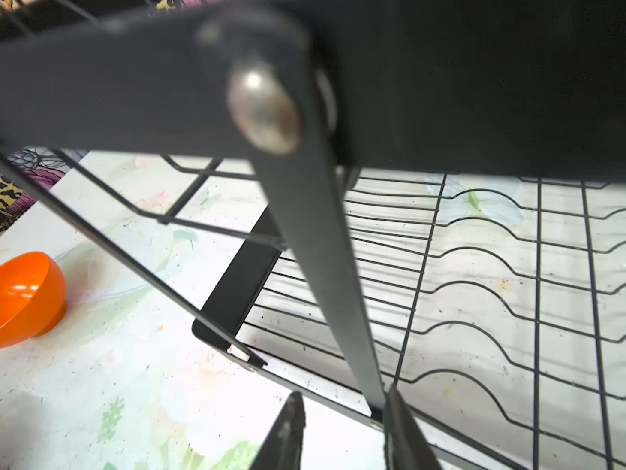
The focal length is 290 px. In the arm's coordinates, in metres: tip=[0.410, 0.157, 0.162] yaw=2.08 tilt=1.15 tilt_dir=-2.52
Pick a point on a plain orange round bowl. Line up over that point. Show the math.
Plain orange round bowl: at (18, 316)
Spot straight below the gripper: (388, 448)
Gap right in the image ≈ -0.370 m
Gap up in the image ≈ 0.114 m
Image right, in the arm's axes = (cos(yaw), sin(yaw)) = (cos(2.08), sin(2.08)) = (-0.487, 0.873)
Image up, in the arm's axes = (-sin(yaw), cos(yaw)) = (-0.873, -0.487)
Move = gap right * image right + gap up * image up = -0.370 * (-0.487, 0.873) + 0.114 * (-0.873, -0.487) = (0.081, -0.379) m
Target = tip + move = (0.410, 0.157) + (0.081, -0.379) = (0.491, -0.222) m
Length of the move = sqrt(0.081^2 + (-0.379)^2) = 0.388 m
Lined up before the move (within 0.02 m)? 0.388 >= 0.02, so no
